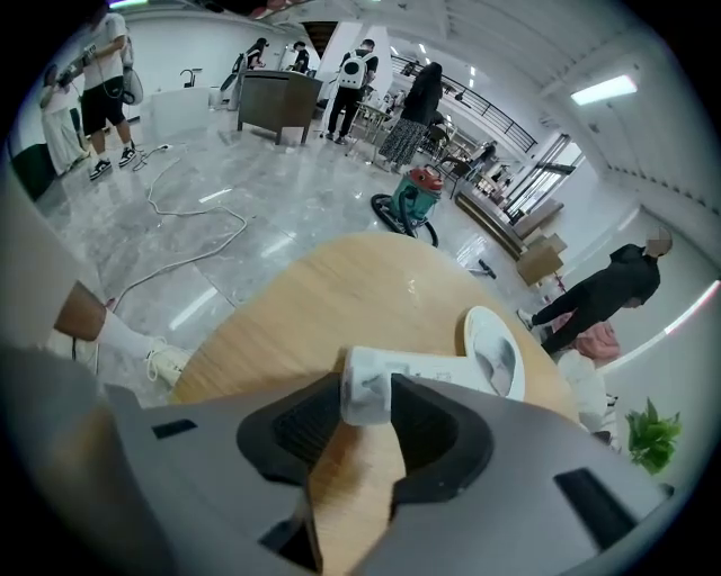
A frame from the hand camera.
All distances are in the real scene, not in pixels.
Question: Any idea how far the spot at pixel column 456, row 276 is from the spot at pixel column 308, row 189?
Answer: 1.20 meters.

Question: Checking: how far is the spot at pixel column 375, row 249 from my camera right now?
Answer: 0.21 meters.

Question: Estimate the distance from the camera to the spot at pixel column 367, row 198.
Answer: 1.33 meters.

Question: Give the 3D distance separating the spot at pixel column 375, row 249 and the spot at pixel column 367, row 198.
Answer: 1.33 meters.

